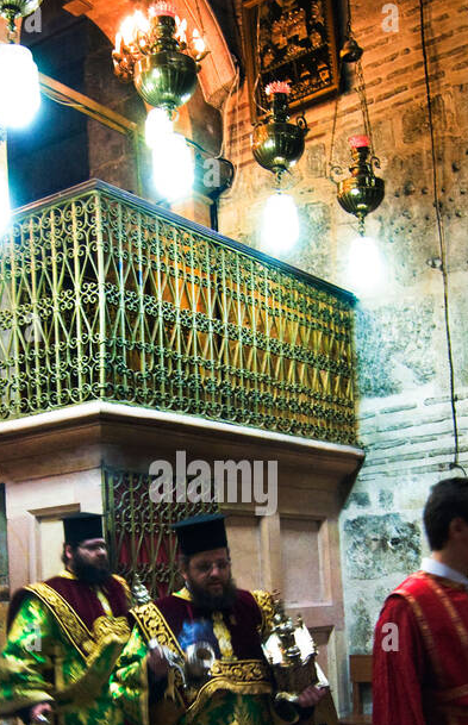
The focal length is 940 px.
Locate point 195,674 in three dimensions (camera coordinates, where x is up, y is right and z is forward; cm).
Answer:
(-120, -15, 347)

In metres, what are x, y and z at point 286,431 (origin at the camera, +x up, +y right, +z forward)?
(-0.60, 0.44, 8.00)

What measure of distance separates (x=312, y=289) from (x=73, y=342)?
2968mm

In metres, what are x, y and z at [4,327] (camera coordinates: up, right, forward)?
(0.23, -1.68, 6.98)

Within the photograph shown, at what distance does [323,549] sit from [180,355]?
8.70 ft

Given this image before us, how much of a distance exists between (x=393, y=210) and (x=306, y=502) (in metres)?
2.86

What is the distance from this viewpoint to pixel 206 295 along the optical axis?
25.5 feet

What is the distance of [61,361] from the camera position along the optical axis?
647 centimetres

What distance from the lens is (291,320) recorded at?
28.0ft

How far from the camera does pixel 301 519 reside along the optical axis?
8467 mm

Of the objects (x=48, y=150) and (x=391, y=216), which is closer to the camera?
(x=391, y=216)

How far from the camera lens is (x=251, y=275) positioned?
8242 mm

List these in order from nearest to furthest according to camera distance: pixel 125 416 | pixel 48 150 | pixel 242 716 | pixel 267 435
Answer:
pixel 242 716 → pixel 125 416 → pixel 267 435 → pixel 48 150

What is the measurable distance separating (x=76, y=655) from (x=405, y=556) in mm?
4466

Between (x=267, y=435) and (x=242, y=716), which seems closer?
(x=242, y=716)

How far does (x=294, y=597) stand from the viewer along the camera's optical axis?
26.7 feet

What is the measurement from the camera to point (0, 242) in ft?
23.6

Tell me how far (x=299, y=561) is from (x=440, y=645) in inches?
222

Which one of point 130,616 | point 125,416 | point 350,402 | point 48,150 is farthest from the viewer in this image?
point 48,150

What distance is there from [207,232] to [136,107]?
142 inches

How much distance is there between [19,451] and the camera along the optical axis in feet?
22.0

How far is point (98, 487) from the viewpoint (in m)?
6.31

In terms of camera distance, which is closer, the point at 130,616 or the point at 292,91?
the point at 130,616
